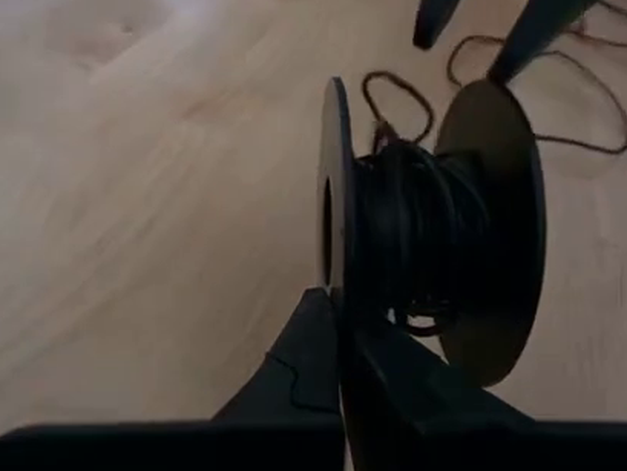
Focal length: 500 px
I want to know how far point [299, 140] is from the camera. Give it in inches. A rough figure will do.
~8in

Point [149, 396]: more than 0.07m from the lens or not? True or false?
true

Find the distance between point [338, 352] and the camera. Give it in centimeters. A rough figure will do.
~8cm

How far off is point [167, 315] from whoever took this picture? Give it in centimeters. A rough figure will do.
~14cm

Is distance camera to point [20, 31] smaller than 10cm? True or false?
false

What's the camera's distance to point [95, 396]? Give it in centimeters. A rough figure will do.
~12cm

